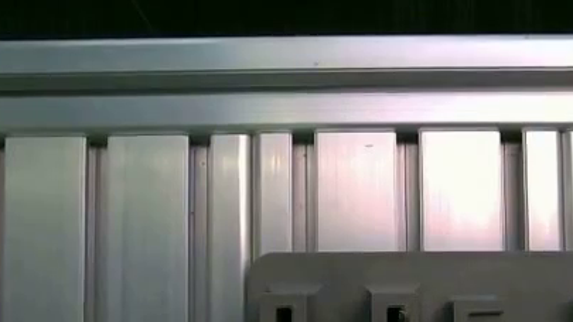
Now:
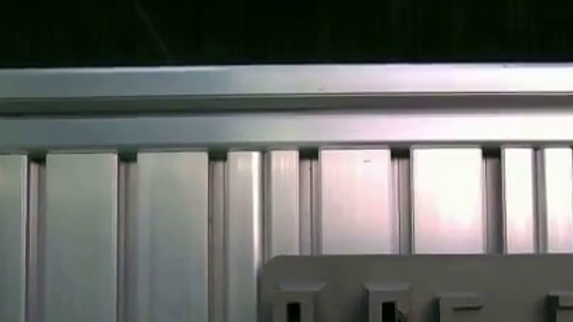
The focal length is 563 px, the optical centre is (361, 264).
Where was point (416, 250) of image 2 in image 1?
[426, 247]
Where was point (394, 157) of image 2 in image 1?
[400, 141]
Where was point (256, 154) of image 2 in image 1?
[244, 138]
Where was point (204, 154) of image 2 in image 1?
[184, 138]
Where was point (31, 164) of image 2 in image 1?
out of view
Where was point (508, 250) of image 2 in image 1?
[530, 247]
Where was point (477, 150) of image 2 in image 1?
[495, 133]
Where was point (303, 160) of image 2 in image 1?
[297, 145]
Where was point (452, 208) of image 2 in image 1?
[466, 199]
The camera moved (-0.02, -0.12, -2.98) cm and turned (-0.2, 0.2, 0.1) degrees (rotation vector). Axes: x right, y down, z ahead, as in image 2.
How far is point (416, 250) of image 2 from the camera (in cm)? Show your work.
Same point in image 1: (426, 247)
Lens distortion: small
Without the rotation = (426, 247) rotated by (0.2, -0.2, -0.1) degrees = (424, 245)
Parallax in x = 424 - 416 = 8 px, too small to triangulate
Depth by eye ≈ 23.9 cm
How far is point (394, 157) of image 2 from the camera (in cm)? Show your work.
Same point in image 1: (400, 141)
Lens distortion: small
Without the rotation = (400, 141) rotated by (0.2, -0.2, -0.1) degrees = (398, 139)
Parallax in y = 139 - 157 = -18 px
Pixels from centre = 139 - 264 = -125 px
Depth = (focal length · move down - pixels from centre · move ahead) / parallax = (563 · (-0.12) - (-125) · (-2.98)) / (-18) = (-67.56 - 372.5) / (-18) = -440.06 / (-18) = 24.4 cm
